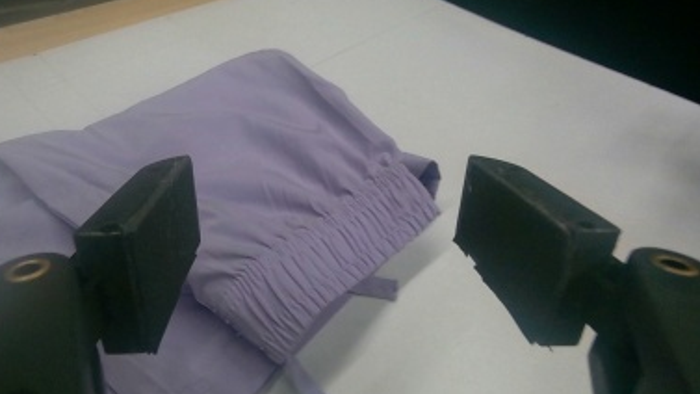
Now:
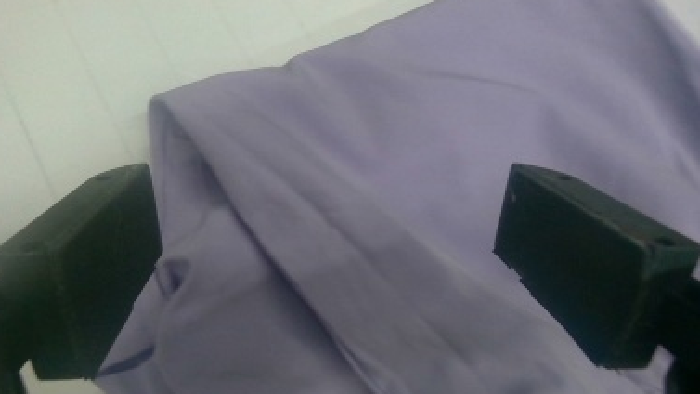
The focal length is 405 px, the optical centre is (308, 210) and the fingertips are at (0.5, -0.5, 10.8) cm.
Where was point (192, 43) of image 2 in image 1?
[16, 125]
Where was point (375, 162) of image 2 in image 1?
[139, 161]
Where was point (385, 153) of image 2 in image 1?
[144, 157]
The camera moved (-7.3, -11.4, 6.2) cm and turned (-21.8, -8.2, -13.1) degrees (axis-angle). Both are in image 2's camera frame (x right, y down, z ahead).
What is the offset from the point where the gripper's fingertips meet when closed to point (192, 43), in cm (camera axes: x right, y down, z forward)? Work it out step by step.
In image 1: (16, 125)
Lens distortion: small
With the camera's turn undone = (16, 125) rotated by (21.8, 8.2, 13.1) degrees = (96, -111)
Disparity in y = -111 - 43 = -154 px
Pixels from centre = -111 - 210 = -321 px
Depth = (focal length * move down - pixels from centre * move ahead) / disparity = (405 * (-11.4) - (-321) * 6.2) / (-154) = (-4617 - (-1990.2)) / (-154) = -2626.8 / (-154) = 17.1 cm
Right of the camera = (x - centre x) * depth / focal length = (192 - 308) * 17.1 / 405 = -4.9 cm
Down from the camera = (y - centre y) * depth / focal length = (43 - 210) * 17.1 / 405 = -7.1 cm
Offset = (right, down, depth) - fingertips = (-4.9, -7.1, 17.1) - (0.5, -0.5, 10.8) = (-5.4, -6.6, 6.3) cm
Between the fingers? no
